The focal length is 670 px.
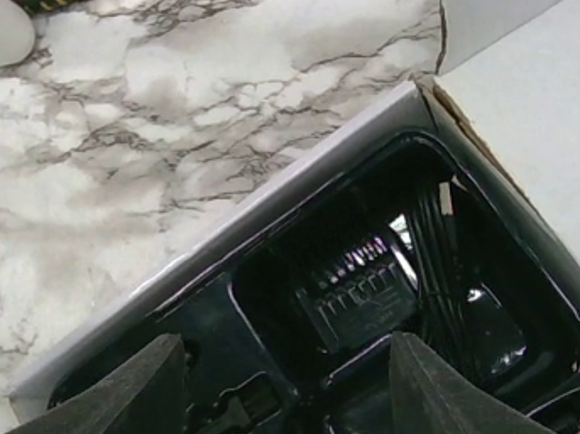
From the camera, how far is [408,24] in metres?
0.311

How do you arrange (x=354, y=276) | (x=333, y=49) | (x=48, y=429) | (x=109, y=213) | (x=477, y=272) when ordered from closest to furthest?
(x=48, y=429)
(x=477, y=272)
(x=354, y=276)
(x=333, y=49)
(x=109, y=213)

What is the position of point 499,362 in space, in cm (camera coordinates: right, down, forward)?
(7.2, 5.0, 22.4)

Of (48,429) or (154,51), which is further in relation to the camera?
(154,51)

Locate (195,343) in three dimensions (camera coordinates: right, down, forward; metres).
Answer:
(-0.037, 0.049, 0.256)

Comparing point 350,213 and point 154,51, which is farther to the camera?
point 154,51

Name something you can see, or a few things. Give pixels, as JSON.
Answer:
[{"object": "coiled cord", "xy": [443, 262]}]

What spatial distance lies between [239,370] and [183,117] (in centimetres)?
14.6

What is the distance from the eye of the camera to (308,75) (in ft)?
1.058

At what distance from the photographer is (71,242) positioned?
1.144ft

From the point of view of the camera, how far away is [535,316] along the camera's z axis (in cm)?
22.5

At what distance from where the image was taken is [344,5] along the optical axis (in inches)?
12.74

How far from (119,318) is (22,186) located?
14.0cm

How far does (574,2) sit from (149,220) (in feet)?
0.697

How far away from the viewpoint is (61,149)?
0.362 metres

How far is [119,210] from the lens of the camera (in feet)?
1.125

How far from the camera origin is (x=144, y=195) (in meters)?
0.340

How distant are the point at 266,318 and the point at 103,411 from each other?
15.9 centimetres
